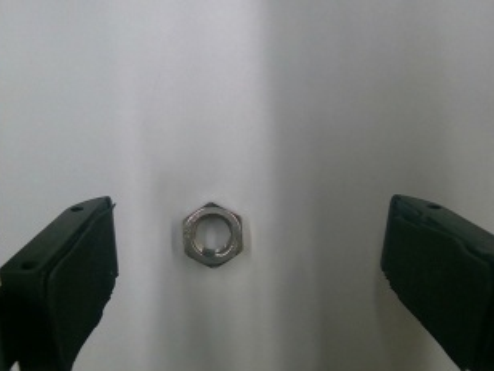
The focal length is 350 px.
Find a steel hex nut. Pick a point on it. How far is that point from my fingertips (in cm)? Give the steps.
Where the fingertips would meet: at (245, 213), depth ≈ 11.2 cm
Steel hex nut: at (212, 257), depth ≈ 12.9 cm
Forward = object depth − fingertip depth = 12.9 − 11.2 = 1.7 cm
Right of the fingertips ≈ -1.1 cm
Down from the fingertips ≈ 1.8 cm
Total distance = √(forward² + right² + down²) = √(1.7² + (-1.1)² + 1.8²) = 2.7 cm
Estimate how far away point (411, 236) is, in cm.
8.4
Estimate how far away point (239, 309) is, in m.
0.134
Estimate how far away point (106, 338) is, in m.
0.135
